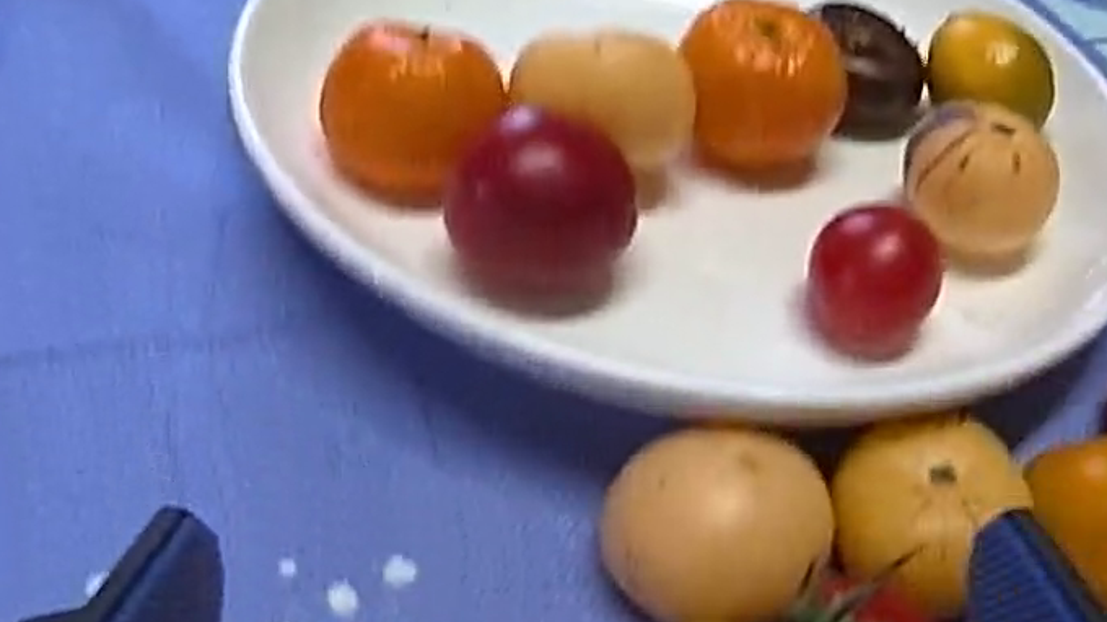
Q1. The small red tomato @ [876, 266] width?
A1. Approximately 3.0 cm.

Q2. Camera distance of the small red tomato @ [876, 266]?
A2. Approximately 20.7 cm.

